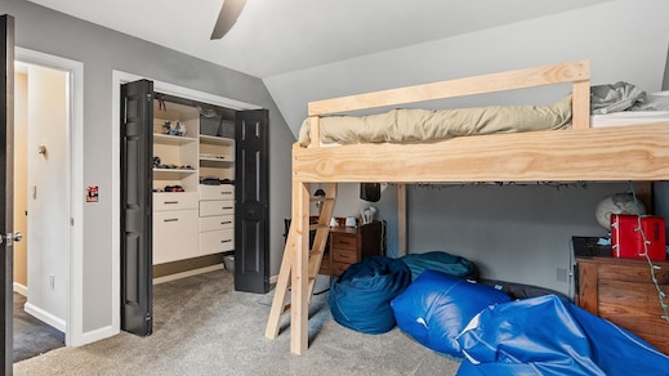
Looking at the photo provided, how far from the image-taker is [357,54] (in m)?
3.23

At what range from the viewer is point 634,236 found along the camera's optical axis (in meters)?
1.87

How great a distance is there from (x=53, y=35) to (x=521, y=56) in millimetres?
3284

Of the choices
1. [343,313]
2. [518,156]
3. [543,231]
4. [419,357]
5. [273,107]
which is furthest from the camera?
[273,107]

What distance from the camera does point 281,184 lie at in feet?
13.8

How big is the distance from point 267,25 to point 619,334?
9.33 ft

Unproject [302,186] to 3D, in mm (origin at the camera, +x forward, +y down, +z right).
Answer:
(2306, -9, -207)

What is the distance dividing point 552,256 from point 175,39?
3.77m

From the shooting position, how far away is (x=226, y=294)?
364 centimetres

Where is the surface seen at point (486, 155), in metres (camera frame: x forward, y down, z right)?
(1.62, -0.15, 0.68)

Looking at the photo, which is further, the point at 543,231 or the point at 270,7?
the point at 543,231

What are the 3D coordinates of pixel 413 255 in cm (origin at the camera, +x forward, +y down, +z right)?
(351, 67, 77)

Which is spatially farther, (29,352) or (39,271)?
(39,271)

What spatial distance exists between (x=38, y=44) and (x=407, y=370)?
3098mm

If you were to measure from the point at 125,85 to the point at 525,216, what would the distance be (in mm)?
3619

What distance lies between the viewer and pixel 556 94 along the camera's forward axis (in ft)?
9.35

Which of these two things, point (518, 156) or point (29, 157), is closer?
point (518, 156)

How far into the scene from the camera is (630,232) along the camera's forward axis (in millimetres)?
1882

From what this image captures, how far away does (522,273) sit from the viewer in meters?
3.41

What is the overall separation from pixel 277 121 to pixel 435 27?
2110 mm

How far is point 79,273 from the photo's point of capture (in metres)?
2.50

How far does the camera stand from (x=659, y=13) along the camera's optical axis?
2257 millimetres

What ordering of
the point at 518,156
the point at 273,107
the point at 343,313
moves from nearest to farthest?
the point at 518,156 → the point at 343,313 → the point at 273,107
